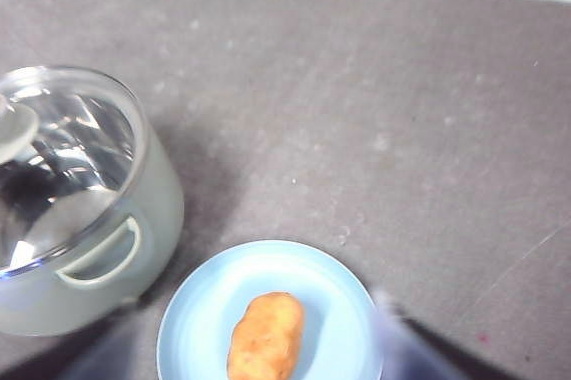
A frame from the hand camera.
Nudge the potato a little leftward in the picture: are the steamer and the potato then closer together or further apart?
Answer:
closer together
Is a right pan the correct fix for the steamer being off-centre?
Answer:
no
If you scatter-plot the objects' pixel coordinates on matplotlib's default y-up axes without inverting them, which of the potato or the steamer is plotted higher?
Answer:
the potato
